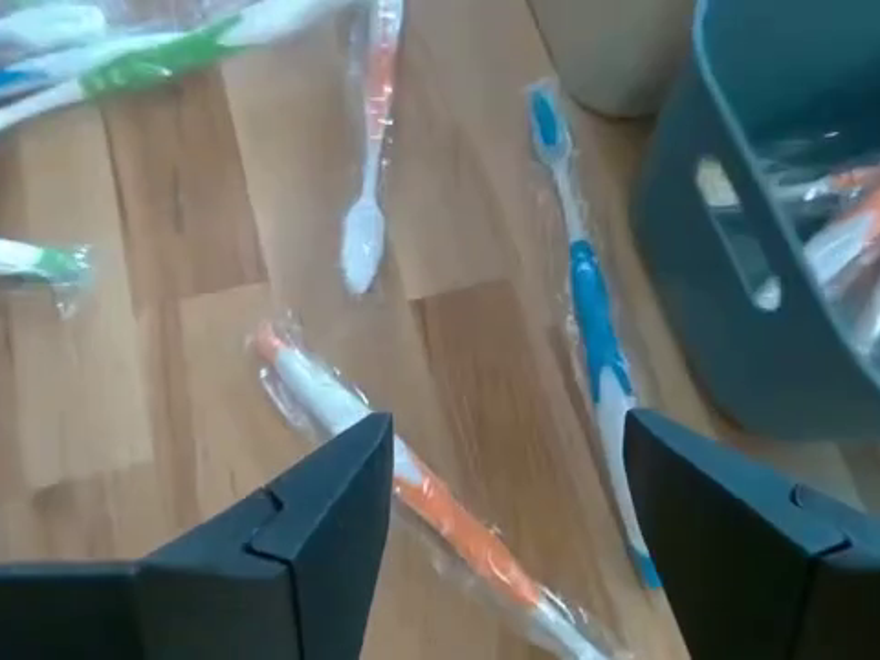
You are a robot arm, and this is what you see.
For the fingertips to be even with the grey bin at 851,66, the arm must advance 6 in.
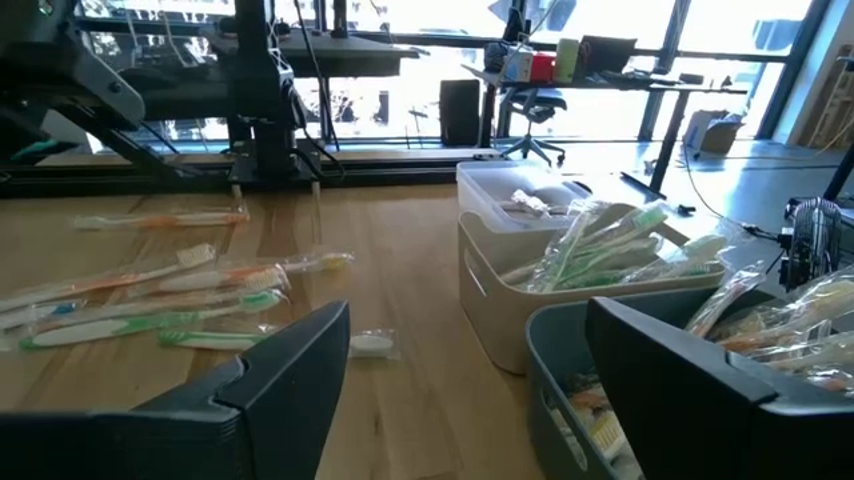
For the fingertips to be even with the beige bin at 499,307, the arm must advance 7 in.
